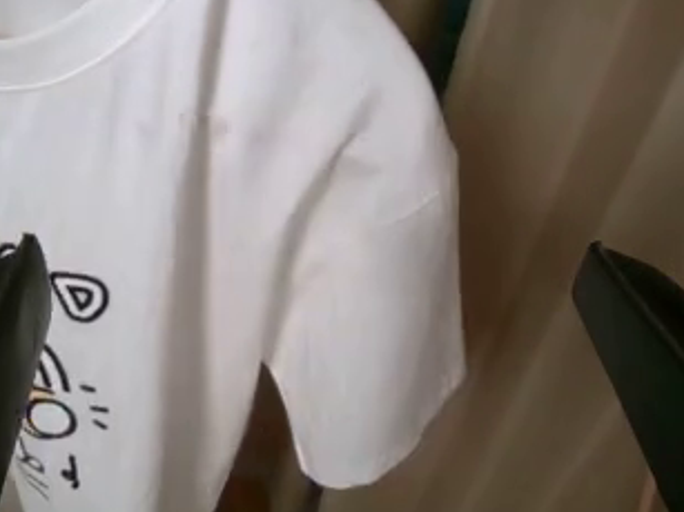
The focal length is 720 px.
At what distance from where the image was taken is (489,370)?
90.9 centimetres

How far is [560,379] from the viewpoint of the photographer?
79.3 centimetres

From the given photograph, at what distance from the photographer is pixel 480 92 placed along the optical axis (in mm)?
665

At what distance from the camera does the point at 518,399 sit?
862mm

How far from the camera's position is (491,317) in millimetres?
883

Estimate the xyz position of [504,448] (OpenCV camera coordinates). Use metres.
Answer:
(0.203, 0.245, 0.920)

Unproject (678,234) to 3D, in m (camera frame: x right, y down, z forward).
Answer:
(0.270, -0.016, 0.615)

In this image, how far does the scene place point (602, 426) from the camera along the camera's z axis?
0.822 metres

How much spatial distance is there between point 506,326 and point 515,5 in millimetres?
383

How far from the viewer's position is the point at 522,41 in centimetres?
63.2

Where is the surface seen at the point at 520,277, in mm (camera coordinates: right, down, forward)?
(197, 25, 834)

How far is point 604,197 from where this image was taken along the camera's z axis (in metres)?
0.632

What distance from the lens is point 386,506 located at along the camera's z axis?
1194 millimetres
